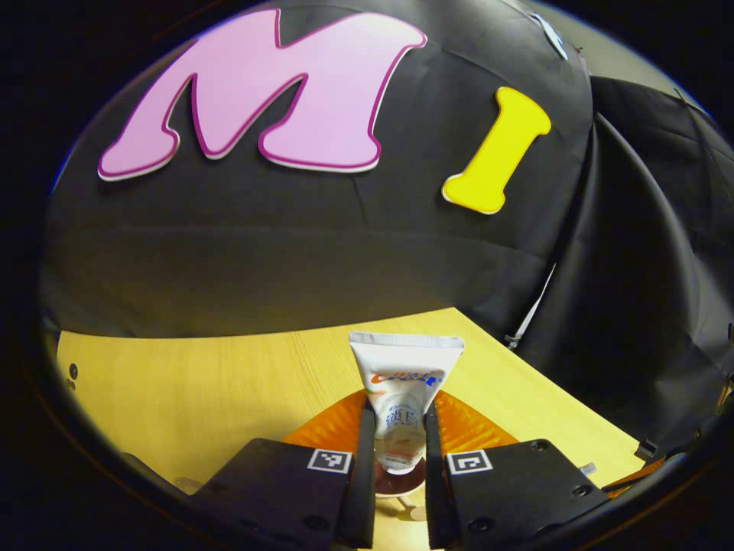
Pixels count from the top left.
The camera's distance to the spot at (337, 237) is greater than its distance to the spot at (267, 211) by 0.068m.
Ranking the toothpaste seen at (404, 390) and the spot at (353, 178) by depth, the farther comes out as the spot at (353, 178).
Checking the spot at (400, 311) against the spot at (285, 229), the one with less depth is the spot at (285, 229).
